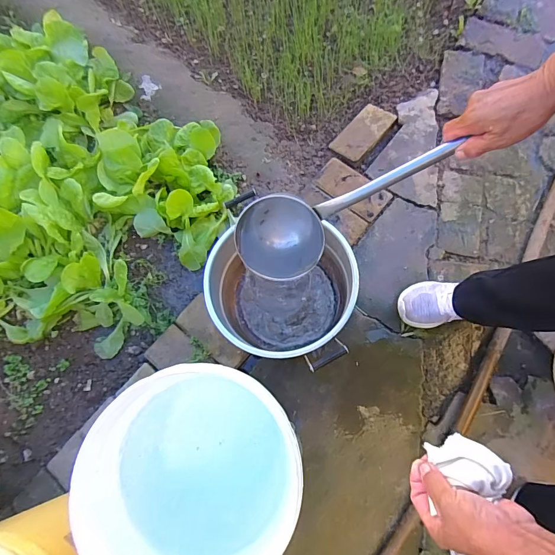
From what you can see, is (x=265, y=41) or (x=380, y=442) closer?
(x=380, y=442)

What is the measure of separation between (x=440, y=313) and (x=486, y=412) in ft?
0.77

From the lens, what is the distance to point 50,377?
82.4 centimetres

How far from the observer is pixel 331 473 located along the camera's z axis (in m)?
0.75

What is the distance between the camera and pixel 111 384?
2.726 feet

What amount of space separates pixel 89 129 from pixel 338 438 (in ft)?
3.28

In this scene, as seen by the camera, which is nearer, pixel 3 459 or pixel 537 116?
pixel 537 116

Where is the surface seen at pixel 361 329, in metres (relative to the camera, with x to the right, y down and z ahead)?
(0.192, 0.120, 0.828)

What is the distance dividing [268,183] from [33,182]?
0.58 metres

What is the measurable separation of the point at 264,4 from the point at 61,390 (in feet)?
3.99

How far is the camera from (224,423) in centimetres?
66.3

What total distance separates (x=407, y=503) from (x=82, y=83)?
1.29 meters

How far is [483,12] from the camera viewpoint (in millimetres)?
1050

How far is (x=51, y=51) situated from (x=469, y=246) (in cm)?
118.0

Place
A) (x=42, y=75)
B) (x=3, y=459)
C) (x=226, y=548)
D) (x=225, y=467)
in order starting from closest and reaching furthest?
(x=226, y=548) → (x=225, y=467) → (x=3, y=459) → (x=42, y=75)

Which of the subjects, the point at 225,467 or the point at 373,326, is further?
the point at 373,326

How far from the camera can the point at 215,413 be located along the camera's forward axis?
0.67 m

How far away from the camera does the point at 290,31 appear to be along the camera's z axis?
1.07 m

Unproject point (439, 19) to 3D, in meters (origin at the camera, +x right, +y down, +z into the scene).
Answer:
(0.480, -0.766, 1.070)

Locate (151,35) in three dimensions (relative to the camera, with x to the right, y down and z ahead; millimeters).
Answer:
(-373, -713, 1064)

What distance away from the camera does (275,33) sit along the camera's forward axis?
107.5 centimetres

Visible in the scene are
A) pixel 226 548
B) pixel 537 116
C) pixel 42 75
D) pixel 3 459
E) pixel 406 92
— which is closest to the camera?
pixel 537 116

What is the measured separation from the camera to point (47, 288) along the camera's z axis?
86.5cm
